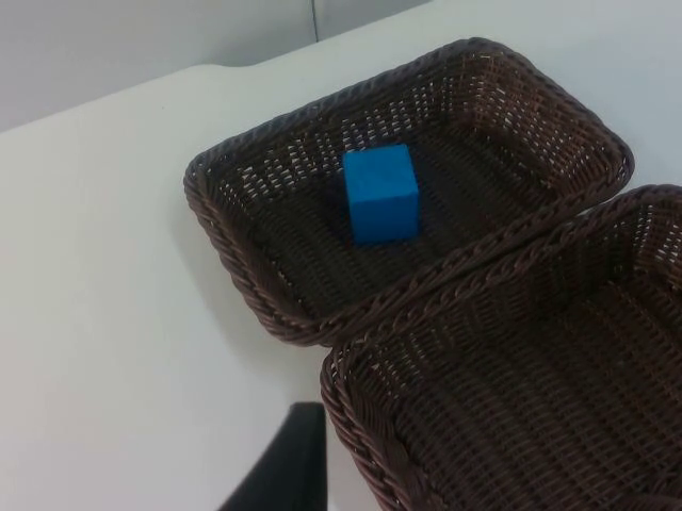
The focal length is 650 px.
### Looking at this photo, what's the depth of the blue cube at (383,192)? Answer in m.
0.461 metres

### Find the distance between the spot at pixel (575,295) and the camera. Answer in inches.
18.4 inches

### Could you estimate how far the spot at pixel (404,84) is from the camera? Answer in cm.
53.6 centimetres

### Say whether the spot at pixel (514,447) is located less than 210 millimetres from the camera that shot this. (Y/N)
N

